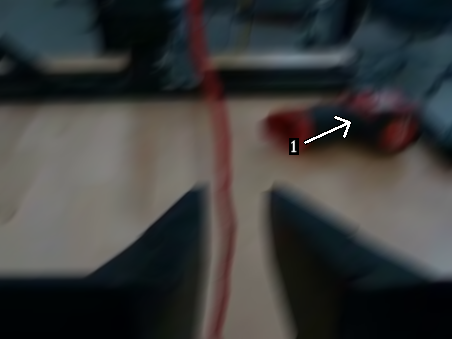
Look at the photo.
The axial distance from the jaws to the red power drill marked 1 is 12.1 inches.
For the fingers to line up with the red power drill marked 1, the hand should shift 6.4 inches to the right.
